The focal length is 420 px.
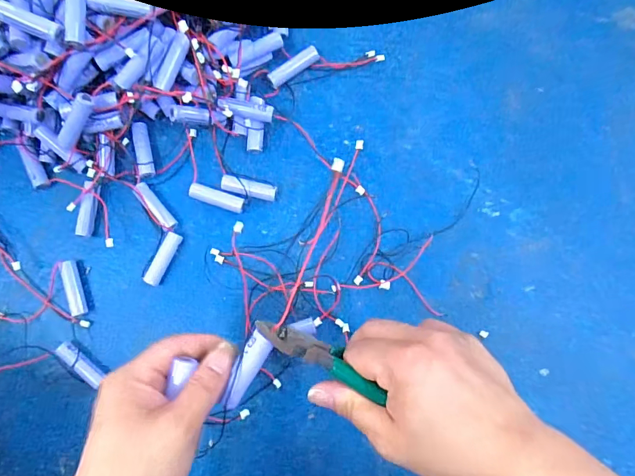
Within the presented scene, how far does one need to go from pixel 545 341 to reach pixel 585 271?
71mm

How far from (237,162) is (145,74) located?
10.4cm

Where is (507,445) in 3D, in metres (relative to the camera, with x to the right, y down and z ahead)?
(0.087, 0.096, 0.201)

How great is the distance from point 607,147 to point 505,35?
0.448 ft

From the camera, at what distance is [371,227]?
379mm

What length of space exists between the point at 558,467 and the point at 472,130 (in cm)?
27.6

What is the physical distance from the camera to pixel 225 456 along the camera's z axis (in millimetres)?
353

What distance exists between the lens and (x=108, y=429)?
7.72 inches

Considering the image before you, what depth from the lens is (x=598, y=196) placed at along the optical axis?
39.4 cm

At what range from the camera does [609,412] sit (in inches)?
14.73

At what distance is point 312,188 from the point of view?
38.1cm

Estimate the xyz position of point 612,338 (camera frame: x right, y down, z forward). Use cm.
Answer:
(25.2, 8.7, 38.2)

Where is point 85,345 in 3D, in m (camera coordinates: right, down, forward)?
(-0.205, 0.095, 0.357)

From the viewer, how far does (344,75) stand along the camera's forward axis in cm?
38.9

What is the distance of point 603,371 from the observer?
379 mm

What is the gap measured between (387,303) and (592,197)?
8.08 inches

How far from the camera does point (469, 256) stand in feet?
1.250

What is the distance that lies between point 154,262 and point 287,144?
0.521 ft
